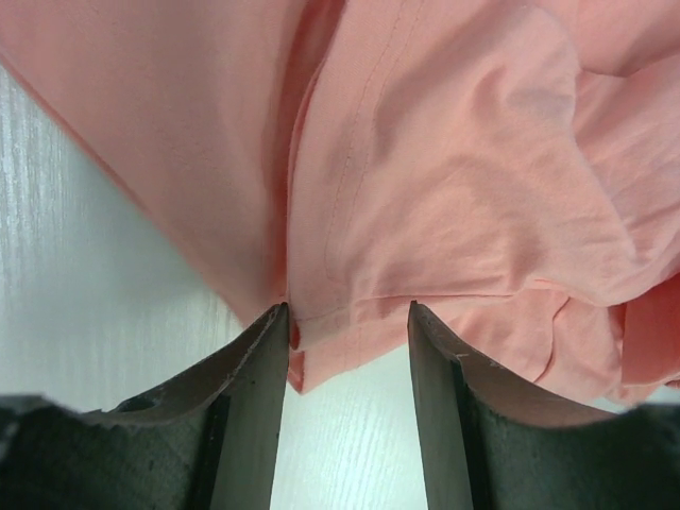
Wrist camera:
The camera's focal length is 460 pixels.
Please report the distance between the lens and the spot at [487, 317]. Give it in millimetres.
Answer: 208 mm.
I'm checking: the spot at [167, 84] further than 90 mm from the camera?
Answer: Yes.
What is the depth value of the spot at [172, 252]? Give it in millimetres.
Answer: 149 mm.
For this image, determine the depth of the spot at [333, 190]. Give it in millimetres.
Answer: 155 mm.
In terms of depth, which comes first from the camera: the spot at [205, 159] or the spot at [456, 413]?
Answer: The spot at [456, 413].
